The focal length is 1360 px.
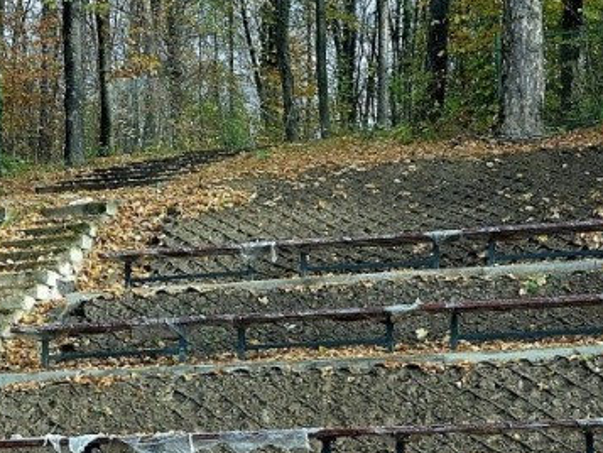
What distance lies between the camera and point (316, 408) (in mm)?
10772

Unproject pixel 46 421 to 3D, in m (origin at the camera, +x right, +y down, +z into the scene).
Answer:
(-2.12, 1.62, 11.19)

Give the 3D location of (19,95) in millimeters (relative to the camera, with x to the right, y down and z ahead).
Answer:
(-5788, -2679, 27847)

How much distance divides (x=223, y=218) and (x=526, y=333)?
15.7 feet

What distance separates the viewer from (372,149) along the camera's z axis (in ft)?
61.0

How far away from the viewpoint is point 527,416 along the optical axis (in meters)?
10.2

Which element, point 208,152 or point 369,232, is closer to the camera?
point 369,232

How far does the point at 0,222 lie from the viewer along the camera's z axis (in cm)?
1637

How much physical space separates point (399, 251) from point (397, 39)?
21132 millimetres

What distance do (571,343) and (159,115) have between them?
1980 centimetres

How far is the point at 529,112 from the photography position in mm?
17444

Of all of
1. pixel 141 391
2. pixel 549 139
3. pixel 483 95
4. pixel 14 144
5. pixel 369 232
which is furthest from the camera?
pixel 14 144

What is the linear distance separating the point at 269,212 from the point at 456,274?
127 inches

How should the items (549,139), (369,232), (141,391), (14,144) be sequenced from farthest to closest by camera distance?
1. (14,144)
2. (549,139)
3. (369,232)
4. (141,391)

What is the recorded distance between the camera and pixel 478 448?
1016 cm

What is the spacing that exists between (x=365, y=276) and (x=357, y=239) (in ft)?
2.65

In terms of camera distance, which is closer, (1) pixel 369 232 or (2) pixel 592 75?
(1) pixel 369 232

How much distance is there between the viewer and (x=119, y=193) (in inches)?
681

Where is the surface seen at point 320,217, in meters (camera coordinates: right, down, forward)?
(0.21, -0.10, 15.16)

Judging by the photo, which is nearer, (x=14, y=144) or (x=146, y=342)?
(x=146, y=342)

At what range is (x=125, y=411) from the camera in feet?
36.3

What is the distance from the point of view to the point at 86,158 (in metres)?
24.9

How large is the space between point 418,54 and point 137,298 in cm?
1414
